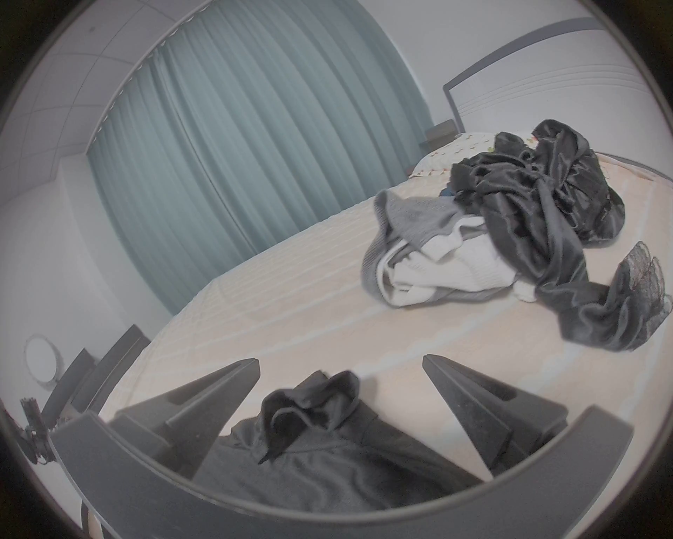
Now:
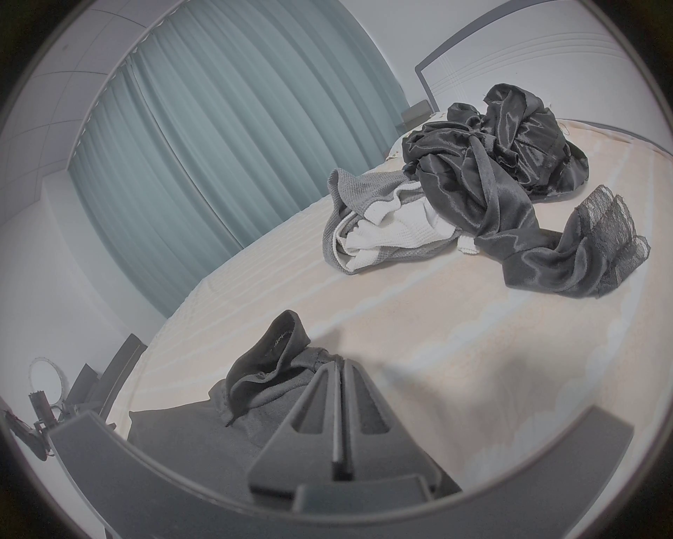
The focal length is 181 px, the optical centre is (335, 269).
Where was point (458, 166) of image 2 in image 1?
[528, 211]
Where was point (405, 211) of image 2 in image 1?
[468, 251]
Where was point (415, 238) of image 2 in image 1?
[477, 281]
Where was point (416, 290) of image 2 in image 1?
[474, 337]
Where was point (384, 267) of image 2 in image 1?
[434, 305]
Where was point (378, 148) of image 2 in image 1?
[400, 164]
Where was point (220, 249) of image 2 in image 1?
[232, 250]
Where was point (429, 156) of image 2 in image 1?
[498, 194]
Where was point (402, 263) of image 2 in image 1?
[454, 303]
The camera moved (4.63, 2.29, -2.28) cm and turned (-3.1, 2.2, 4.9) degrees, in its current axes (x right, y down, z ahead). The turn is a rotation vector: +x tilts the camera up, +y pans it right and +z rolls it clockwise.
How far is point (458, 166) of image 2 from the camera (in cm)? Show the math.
Same point in image 1: (528, 211)
Lens distortion: too large to triangulate
Depth by eye: about 13.2 cm
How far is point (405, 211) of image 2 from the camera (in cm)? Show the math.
Same point in image 1: (468, 251)
Lens distortion: too large to triangulate
Depth by eye: about 17.2 cm
